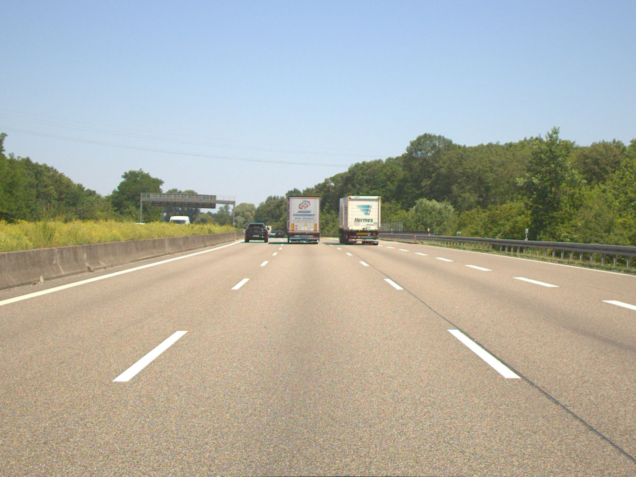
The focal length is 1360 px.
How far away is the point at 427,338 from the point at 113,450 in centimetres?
914

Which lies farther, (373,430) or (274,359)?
(274,359)

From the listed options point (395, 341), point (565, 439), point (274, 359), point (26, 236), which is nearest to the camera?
point (565, 439)

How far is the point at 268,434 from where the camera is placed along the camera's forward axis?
9726 millimetres

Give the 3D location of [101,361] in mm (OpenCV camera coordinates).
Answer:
(-2345, 1317, 14762)

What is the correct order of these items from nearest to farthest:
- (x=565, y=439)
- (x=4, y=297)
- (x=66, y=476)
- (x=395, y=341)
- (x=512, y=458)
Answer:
(x=66, y=476) → (x=512, y=458) → (x=565, y=439) → (x=395, y=341) → (x=4, y=297)

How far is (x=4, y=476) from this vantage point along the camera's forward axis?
26.7 ft

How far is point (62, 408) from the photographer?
11.1m

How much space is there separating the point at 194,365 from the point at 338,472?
6.26 m

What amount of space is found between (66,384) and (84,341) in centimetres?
462

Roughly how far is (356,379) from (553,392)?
195 cm

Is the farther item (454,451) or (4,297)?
(4,297)

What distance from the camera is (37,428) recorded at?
9989 millimetres

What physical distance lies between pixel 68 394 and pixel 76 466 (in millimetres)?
3446

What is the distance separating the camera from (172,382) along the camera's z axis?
12867 mm

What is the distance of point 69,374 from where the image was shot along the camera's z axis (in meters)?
13.6

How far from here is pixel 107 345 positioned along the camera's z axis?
16.6m

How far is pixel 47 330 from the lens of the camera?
742 inches

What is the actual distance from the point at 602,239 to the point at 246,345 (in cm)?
4465

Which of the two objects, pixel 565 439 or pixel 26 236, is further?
pixel 26 236

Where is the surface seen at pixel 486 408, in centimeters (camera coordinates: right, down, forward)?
(138, 138, 1112)

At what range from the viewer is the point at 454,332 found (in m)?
18.8

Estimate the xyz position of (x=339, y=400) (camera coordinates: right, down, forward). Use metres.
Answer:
(0.19, 1.38, 11.72)
